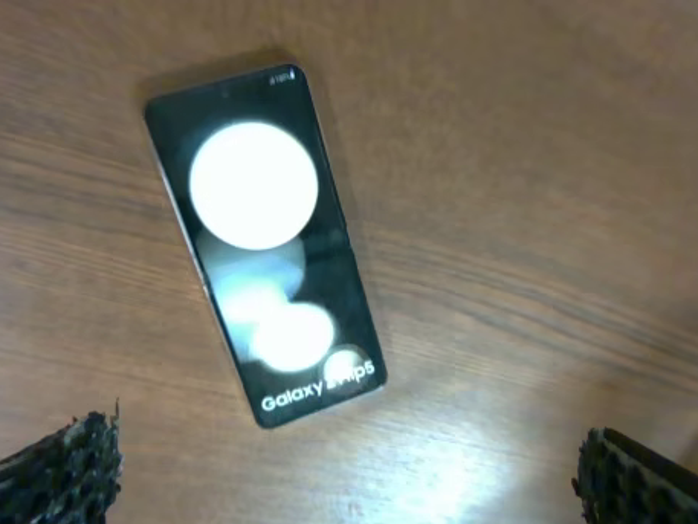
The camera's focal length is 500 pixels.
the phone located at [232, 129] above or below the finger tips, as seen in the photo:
Above.
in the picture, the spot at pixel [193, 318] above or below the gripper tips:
Above.
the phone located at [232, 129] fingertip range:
16.8 cm.
